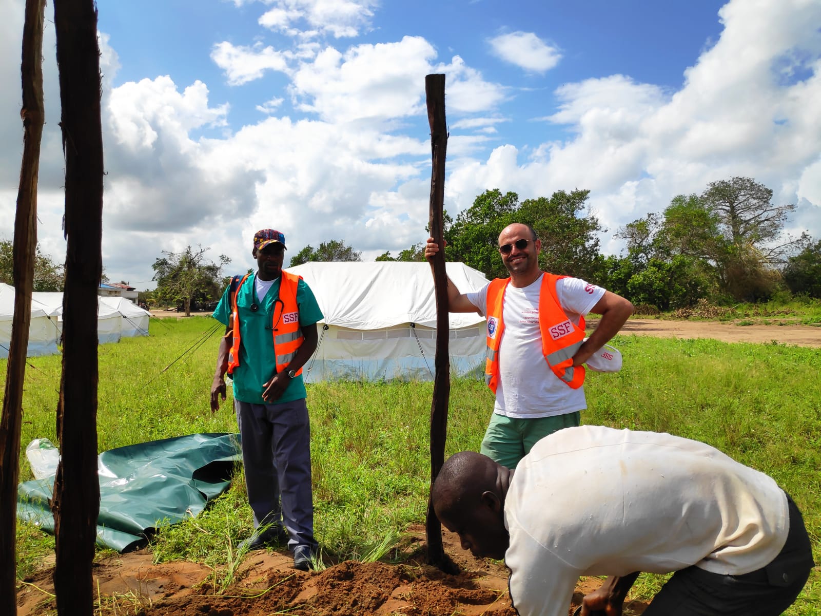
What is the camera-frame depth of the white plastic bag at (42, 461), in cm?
470.7
